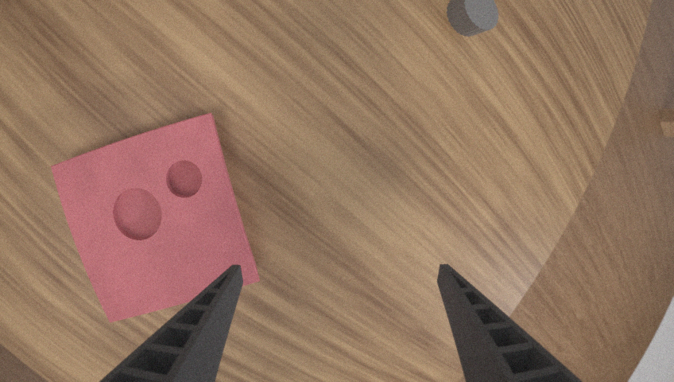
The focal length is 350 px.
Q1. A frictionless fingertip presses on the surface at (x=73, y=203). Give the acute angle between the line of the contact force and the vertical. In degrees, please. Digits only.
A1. 0

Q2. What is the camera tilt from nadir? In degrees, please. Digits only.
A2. 19

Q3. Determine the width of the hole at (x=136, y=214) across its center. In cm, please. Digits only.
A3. 2.7

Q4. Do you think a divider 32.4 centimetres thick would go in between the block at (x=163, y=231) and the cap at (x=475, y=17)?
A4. No.

